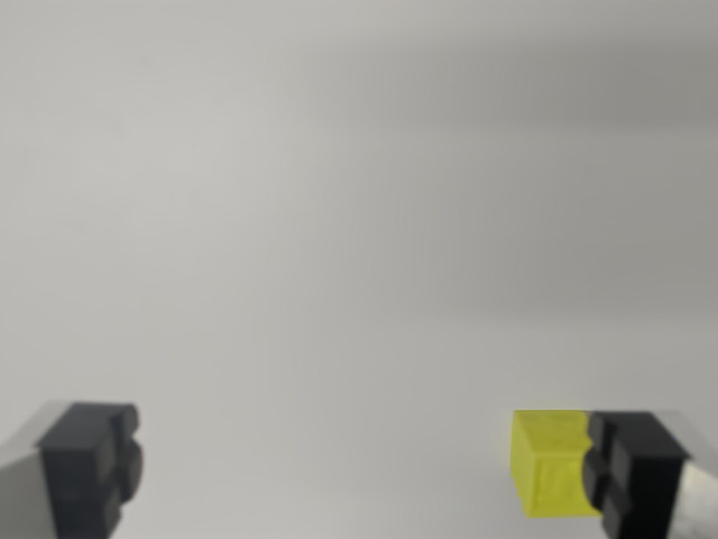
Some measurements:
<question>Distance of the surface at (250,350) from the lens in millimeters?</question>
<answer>435</answer>
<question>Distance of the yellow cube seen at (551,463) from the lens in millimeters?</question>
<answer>398</answer>
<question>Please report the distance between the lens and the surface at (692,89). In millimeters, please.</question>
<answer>375</answer>
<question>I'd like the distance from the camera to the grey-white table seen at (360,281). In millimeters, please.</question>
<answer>417</answer>
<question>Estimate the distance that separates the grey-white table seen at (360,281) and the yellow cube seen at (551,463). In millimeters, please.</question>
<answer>184</answer>
